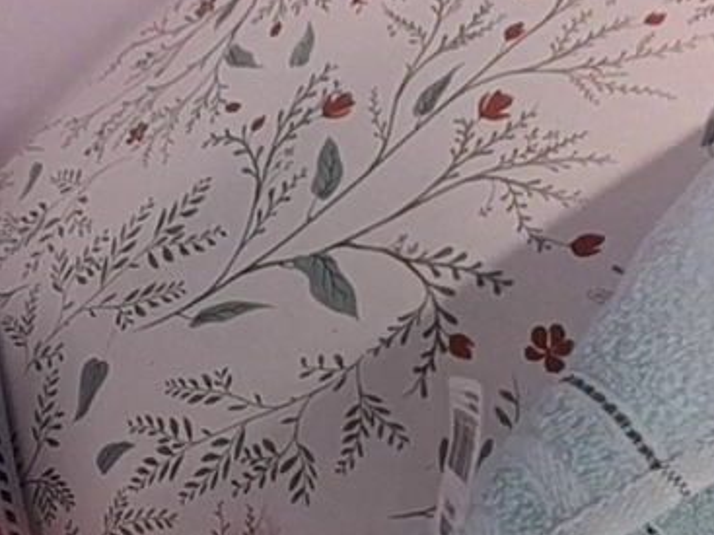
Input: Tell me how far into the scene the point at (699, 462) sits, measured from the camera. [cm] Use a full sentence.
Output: The camera sees the point at (699, 462) at a depth of 12.1cm.
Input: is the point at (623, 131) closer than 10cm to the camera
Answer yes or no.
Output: no
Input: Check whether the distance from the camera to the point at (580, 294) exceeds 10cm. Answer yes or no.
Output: yes
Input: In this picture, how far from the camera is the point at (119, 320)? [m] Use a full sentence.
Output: The point at (119, 320) appears at a camera distance of 0.303m.
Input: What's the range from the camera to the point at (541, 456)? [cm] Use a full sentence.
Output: The point at (541, 456) appears at a camera distance of 12.5cm.
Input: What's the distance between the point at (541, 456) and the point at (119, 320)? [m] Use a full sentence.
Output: Measured in 3D, the distance from the point at (541, 456) to the point at (119, 320) is 0.233m.
